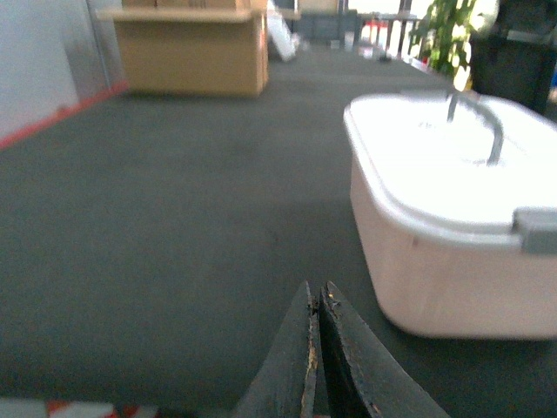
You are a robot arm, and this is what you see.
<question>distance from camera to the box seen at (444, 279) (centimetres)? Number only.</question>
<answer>28.0</answer>
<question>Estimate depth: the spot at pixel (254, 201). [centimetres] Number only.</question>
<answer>57.4</answer>
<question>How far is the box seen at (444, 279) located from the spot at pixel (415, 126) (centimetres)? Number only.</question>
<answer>20.2</answer>
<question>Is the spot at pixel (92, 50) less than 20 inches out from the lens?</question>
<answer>No.</answer>
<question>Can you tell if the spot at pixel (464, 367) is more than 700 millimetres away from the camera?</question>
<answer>No.</answer>
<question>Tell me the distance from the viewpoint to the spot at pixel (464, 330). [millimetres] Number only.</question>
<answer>321</answer>
